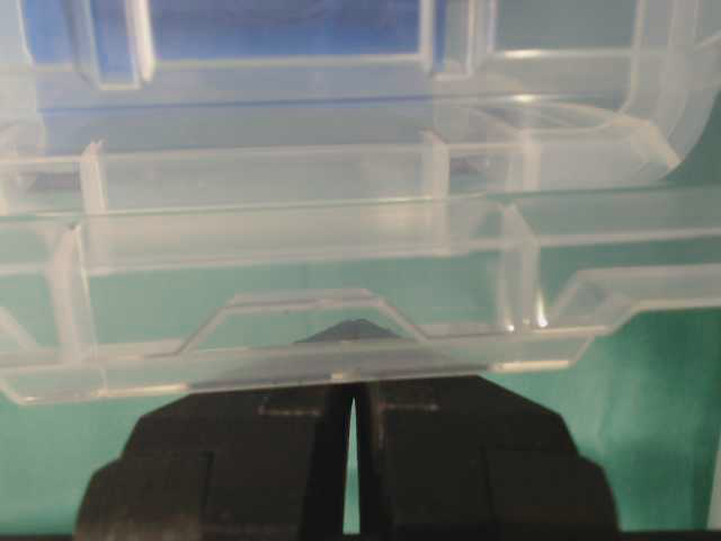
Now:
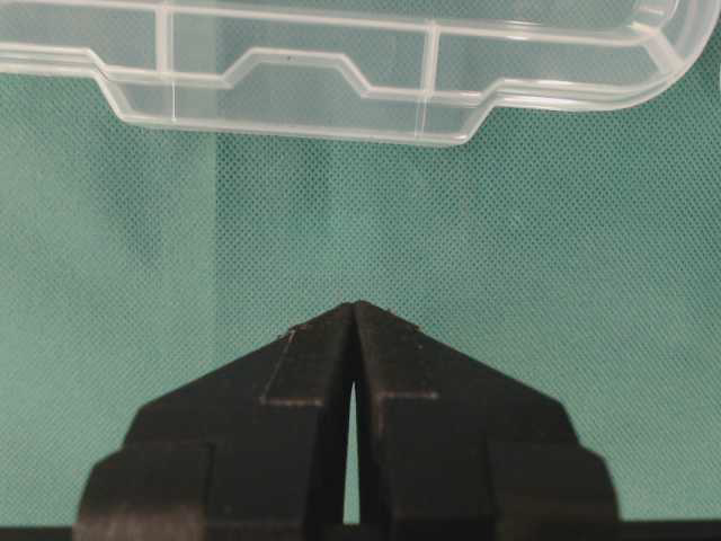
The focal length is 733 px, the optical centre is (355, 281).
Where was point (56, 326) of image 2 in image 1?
out of view
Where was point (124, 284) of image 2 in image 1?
out of view
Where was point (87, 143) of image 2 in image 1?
out of view
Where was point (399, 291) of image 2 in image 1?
out of view
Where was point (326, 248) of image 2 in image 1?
out of view
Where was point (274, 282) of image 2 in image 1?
out of view
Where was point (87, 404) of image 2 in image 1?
out of view
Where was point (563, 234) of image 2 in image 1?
out of view
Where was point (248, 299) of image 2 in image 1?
out of view
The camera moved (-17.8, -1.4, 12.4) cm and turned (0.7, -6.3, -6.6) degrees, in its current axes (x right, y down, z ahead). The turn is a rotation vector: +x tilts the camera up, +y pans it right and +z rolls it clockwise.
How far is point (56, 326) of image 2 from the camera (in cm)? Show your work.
Match in image 1: out of view, so can't triangulate
Depth by eye ~ 20.3 cm
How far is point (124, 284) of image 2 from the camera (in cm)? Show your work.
Match in image 1: out of view, so can't triangulate
Depth by eye ~ 19.9 cm
